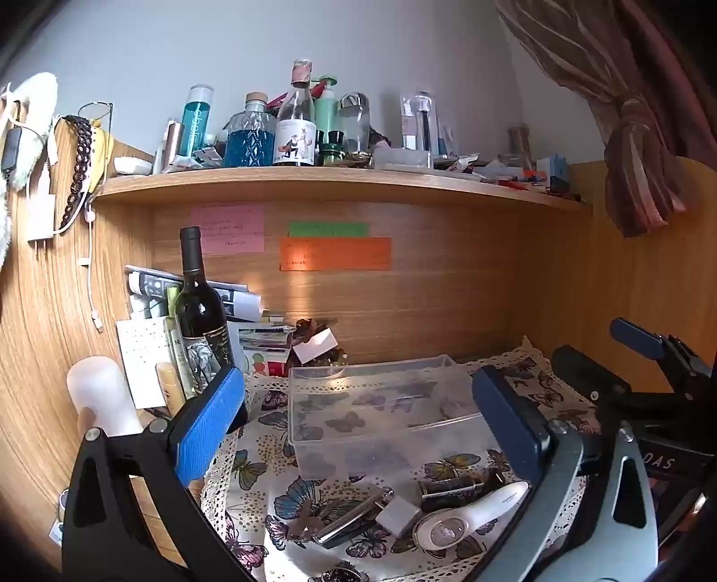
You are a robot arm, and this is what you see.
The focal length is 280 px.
- Quick check: how far is the small white block at <399, 515> from the shiny metal clip at <350, 519>?
- approx. 5.2 cm
- Which sits in front relative to the camera, the butterfly cloth at <265, 470> or point <193, 205>?
- the butterfly cloth at <265, 470>
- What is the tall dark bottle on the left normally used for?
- It is normally used for holding wine.
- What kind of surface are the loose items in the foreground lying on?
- A cloth with a butterfly print
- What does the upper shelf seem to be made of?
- Wood or wood-look board
